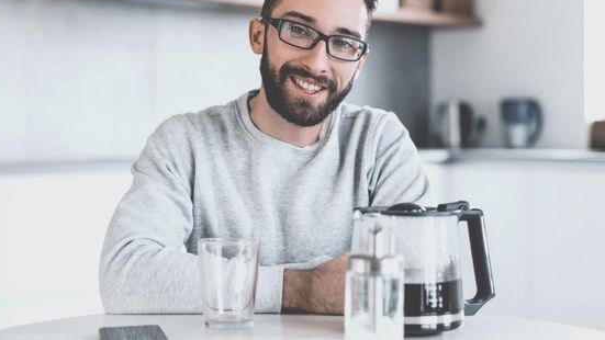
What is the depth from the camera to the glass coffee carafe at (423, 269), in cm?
119.4
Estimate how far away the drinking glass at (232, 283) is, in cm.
122.2
